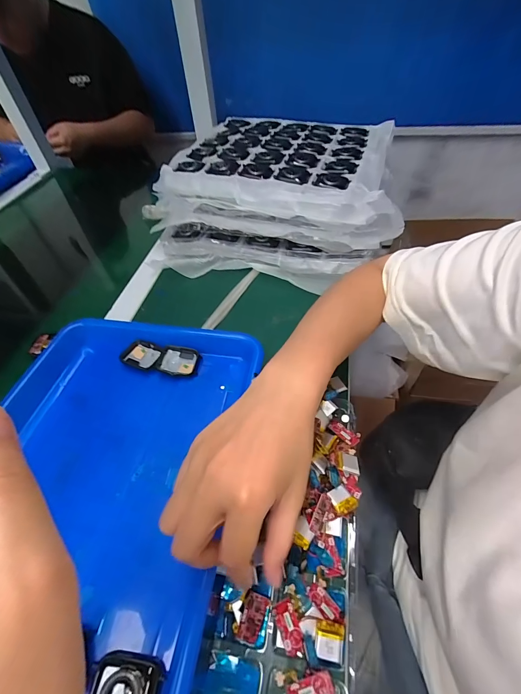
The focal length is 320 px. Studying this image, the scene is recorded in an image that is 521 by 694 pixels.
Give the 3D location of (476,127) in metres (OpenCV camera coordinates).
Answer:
(0.527, -0.536, 0.773)

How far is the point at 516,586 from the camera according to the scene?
191 millimetres

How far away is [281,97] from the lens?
23.52 inches

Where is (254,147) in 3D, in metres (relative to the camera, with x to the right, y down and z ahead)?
(-0.009, -0.301, 0.477)

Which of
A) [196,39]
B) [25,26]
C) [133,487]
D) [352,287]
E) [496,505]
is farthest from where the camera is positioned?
[25,26]

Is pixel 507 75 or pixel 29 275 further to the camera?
pixel 29 275

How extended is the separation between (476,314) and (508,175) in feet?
3.216

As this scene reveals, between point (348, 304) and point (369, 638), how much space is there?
34.1 cm

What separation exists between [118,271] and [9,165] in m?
0.348

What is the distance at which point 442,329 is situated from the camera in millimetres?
285

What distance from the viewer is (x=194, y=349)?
0.365 meters

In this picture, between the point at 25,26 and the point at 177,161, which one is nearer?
the point at 177,161

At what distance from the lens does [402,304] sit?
0.303 metres

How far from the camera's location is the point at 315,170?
1.401 ft

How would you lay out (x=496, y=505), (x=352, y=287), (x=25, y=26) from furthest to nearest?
1. (x=25, y=26)
2. (x=352, y=287)
3. (x=496, y=505)

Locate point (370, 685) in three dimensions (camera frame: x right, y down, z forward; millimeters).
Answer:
(103, 318, 297)

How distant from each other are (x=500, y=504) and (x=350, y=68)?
1.944 feet

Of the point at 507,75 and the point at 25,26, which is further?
the point at 25,26

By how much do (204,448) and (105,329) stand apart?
244 mm

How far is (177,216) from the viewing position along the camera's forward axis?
18.61 inches

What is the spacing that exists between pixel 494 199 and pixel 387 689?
121.5 centimetres

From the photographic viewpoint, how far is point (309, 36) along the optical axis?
1.335 ft

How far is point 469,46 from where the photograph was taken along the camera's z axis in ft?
1.603
